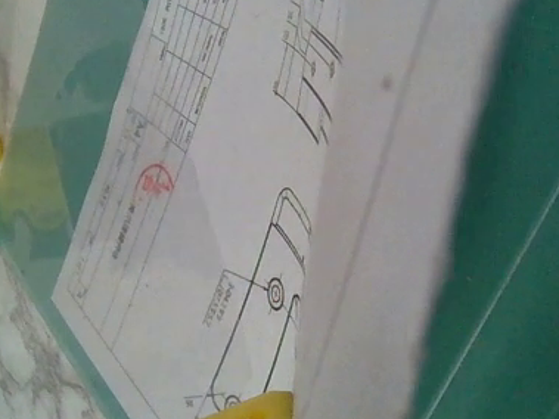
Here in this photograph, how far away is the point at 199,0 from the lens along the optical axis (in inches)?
7.32

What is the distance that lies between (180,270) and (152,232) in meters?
0.020

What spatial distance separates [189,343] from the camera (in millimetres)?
184

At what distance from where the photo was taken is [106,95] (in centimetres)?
22.3

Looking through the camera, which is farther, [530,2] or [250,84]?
[250,84]

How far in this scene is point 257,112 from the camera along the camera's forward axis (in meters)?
0.166

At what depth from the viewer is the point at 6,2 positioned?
0.292 meters

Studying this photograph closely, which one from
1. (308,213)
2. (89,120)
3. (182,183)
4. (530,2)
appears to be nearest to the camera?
(530,2)

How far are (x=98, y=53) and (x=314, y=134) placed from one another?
0.119 metres

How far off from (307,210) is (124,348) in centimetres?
9.8

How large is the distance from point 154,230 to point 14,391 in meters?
0.132

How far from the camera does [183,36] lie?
19.1 cm

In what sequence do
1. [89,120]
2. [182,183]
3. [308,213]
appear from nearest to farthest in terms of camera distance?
[308,213]
[182,183]
[89,120]

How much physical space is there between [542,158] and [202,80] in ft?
0.354

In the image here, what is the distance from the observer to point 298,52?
0.514 ft

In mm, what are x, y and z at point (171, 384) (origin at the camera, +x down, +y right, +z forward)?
(57, -35, 189)

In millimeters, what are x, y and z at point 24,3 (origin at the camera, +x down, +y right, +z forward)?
(-99, -122, 277)

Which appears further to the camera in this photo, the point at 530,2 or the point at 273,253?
the point at 273,253

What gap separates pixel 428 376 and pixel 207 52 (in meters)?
0.116

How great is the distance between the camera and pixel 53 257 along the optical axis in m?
0.248

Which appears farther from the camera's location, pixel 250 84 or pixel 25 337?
pixel 25 337

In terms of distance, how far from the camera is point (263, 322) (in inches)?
6.38

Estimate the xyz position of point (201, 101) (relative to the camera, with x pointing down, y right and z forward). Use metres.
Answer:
(-0.034, -0.025, 0.184)
